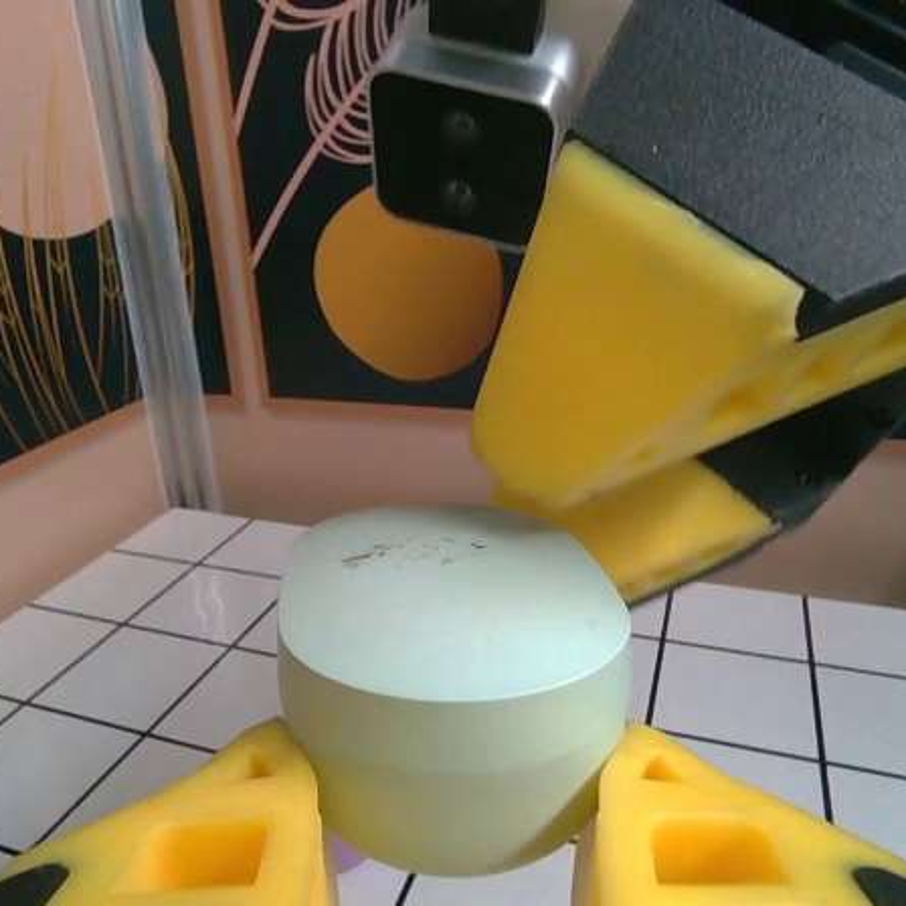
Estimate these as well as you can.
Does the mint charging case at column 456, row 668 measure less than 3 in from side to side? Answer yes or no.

Yes.

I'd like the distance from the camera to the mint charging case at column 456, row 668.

About 3.0 in.

